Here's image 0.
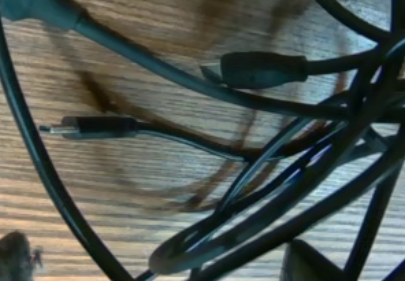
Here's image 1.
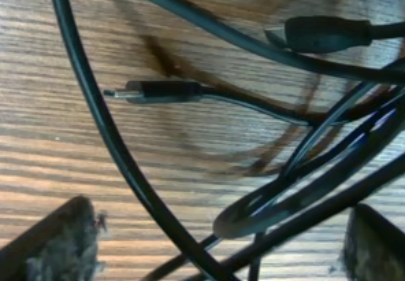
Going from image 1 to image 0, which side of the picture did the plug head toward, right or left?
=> Left.
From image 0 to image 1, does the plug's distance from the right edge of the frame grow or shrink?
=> Shrink.
